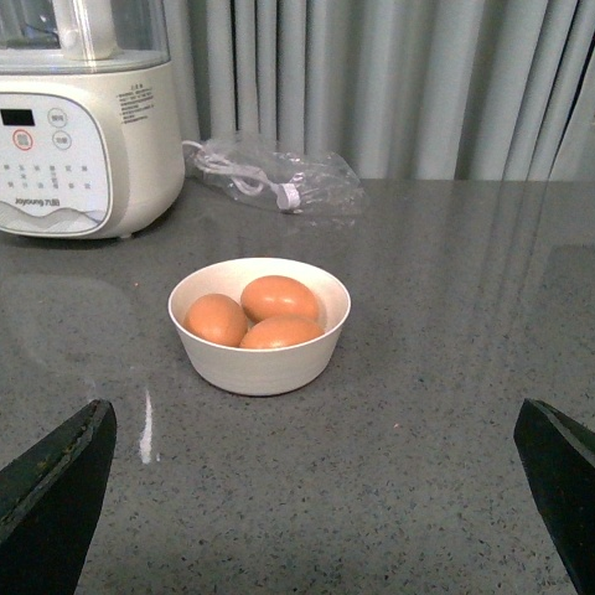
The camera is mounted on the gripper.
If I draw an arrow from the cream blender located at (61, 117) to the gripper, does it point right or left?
right
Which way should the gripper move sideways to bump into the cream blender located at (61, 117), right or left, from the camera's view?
left
